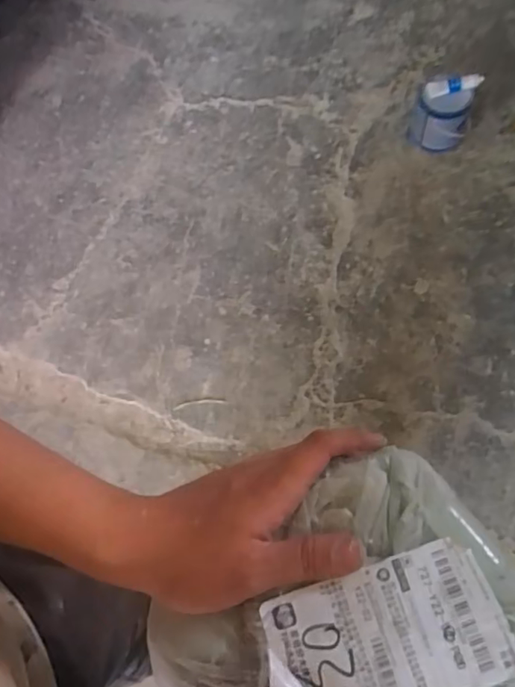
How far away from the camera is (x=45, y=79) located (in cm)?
211.0

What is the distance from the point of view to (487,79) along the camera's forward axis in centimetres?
178.3

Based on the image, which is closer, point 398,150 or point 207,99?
point 398,150

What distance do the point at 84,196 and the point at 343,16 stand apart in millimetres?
1248

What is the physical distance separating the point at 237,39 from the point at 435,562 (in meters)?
2.22

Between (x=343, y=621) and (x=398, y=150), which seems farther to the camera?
(x=398, y=150)

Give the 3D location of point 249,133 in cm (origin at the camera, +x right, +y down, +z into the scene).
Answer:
(-2.7, -72.4, 184.7)

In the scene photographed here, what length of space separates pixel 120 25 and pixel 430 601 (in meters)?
2.41

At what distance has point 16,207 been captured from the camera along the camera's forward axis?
1.83 m

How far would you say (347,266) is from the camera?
1.57m

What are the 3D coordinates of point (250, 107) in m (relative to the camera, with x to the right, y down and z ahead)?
(-0.025, -0.841, 1.909)

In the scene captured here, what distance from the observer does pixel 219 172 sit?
1778mm

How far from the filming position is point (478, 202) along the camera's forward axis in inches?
63.59

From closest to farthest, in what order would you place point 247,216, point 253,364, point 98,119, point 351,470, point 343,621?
point 343,621, point 351,470, point 253,364, point 247,216, point 98,119

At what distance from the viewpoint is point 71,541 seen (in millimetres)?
294

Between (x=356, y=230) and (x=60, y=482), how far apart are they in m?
1.43

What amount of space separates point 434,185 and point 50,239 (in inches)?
48.05

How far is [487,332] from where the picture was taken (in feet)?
4.70

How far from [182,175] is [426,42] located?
103.0cm

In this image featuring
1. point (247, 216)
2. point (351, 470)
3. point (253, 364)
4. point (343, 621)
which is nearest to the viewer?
point (343, 621)

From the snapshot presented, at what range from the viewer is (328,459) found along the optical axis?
1.067ft

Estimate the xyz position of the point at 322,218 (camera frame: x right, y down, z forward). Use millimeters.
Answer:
(199, -385, 1651)

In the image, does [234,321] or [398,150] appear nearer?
[234,321]
